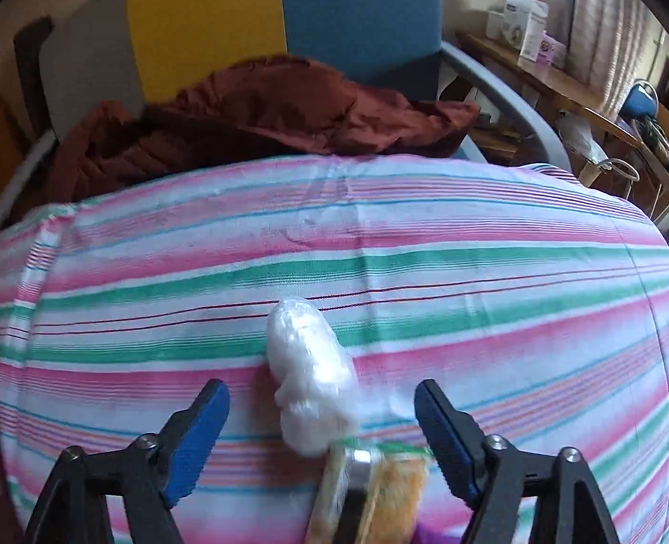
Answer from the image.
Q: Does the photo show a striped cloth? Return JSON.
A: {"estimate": true}
